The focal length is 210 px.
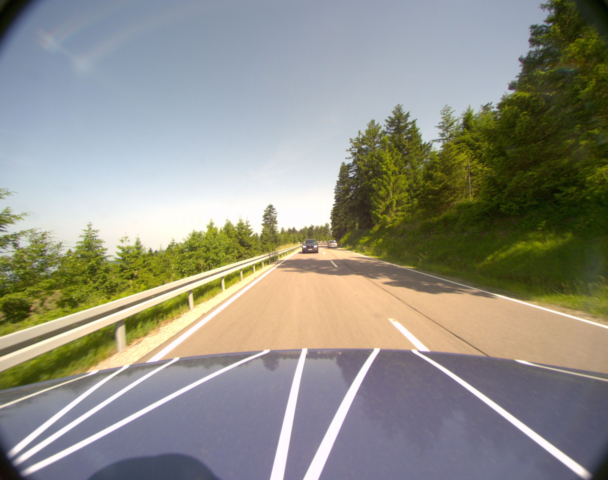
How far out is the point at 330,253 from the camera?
83.2ft

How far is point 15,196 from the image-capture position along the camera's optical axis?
821 centimetres

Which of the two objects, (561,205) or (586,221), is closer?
(586,221)

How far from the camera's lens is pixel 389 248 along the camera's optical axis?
21525mm

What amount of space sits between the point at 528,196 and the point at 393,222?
16.9 m

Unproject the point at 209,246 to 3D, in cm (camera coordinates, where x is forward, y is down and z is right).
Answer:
(2647, 56, -1188)

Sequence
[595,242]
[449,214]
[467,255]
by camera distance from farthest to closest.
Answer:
[449,214], [467,255], [595,242]

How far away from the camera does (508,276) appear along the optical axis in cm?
819

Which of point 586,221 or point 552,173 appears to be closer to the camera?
point 586,221

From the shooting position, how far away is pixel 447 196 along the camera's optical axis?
60.0 feet

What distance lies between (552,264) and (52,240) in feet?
64.4

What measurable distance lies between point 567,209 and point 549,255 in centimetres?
274

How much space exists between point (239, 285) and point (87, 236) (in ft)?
72.3

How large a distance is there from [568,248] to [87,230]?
3301cm

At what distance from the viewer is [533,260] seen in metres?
7.90

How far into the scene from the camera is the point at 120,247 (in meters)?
29.1

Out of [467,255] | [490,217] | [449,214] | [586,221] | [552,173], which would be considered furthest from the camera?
[449,214]

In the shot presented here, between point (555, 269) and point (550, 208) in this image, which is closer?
point (555, 269)

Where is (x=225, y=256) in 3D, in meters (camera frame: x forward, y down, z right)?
(28.69, 1.94, -10.72)

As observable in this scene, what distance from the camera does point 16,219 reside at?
827 centimetres

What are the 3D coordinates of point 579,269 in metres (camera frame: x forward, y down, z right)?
(6.54, 0.84, 8.41)

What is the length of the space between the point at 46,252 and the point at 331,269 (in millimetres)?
12785

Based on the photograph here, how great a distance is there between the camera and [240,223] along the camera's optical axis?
4332 cm
